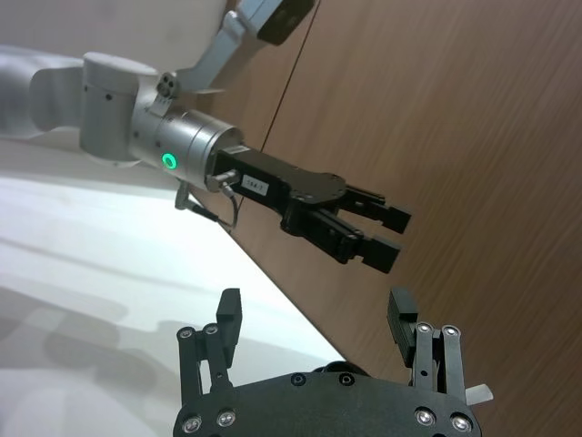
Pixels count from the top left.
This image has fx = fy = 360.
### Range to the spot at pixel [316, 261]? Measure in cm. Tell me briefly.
Roughly 61.3 cm.

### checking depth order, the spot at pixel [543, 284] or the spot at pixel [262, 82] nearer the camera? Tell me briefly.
The spot at pixel [543, 284].

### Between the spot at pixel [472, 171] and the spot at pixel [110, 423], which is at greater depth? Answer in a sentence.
The spot at pixel [472, 171] is deeper.

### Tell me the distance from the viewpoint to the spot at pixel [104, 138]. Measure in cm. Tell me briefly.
Maybe 30.0 cm.

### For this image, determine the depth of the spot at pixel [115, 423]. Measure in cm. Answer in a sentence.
That's 31.4 cm.

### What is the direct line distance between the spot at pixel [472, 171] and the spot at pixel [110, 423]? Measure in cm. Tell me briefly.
About 46.5 cm apart.

